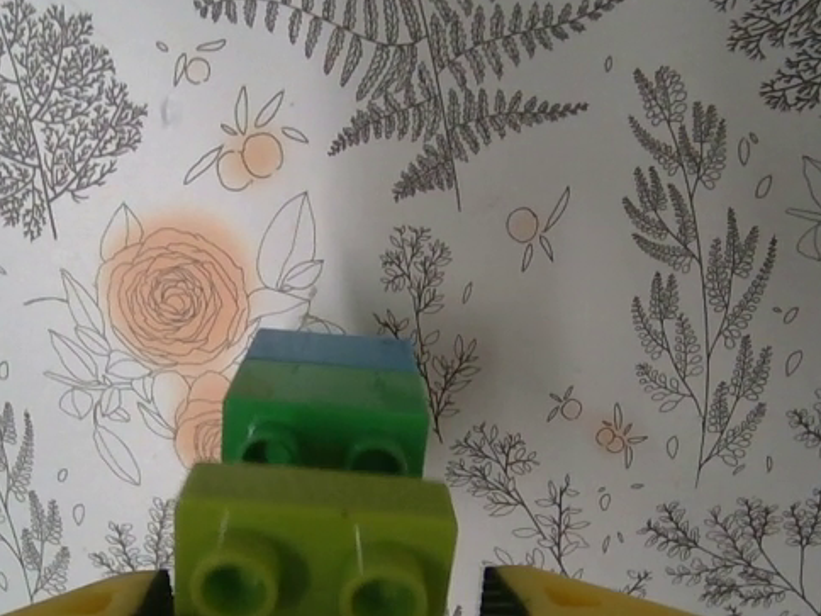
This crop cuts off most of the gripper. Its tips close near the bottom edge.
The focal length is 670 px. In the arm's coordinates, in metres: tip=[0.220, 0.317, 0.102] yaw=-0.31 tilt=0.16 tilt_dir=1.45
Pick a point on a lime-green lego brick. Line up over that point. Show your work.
Lime-green lego brick: at (312, 572)
Going straight down, the gripper lands at: (328, 599)
Offset right in the picture ≈ -0.001 m
Offset up in the picture ≈ 0.016 m
Picture right, in the arm's axes = (cos(yaw), sin(yaw)) = (cos(-0.31), sin(-0.31)) = (0.952, -0.305)
Picture up, in the arm's axes = (-sin(yaw), cos(yaw)) = (0.305, 0.952)
Move = offset right · picture right + offset up · picture up = -0.001 · (0.952, -0.305) + 0.016 · (0.305, 0.952) = (0.004, 0.016) m
New position = tip + move = (0.220, 0.317) + (0.004, 0.016) = (0.224, 0.333) m
Distance to move = √(0.004² + 0.016²) = 0.016 m
Lined up before moving (within 0.02 m)? 0.016 < 0.02, so yes
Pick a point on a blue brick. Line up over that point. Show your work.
Blue brick: at (358, 352)
Going straight down, the gripper lands at: (328, 599)
Offset right in the picture ≈ 0.006 m
Offset up in the picture ≈ 0.025 m
Picture right, in the arm's axes = (cos(yaw), sin(yaw)) = (cos(-0.31), sin(-0.31)) = (0.952, -0.305)
Picture up, in the arm's axes = (-sin(yaw), cos(yaw)) = (0.305, 0.952)
Move = offset right · picture right + offset up · picture up = 0.006 · (0.952, -0.305) + 0.025 · (0.305, 0.952) = (0.013, 0.022) m
New position = tip + move = (0.220, 0.317) + (0.013, 0.022) = (0.233, 0.339) m
Distance to move = √(0.013² + 0.022²) = 0.026 m
Lined up before moving (within 0.02 m)? 0.026 ≥ 0.02, so no
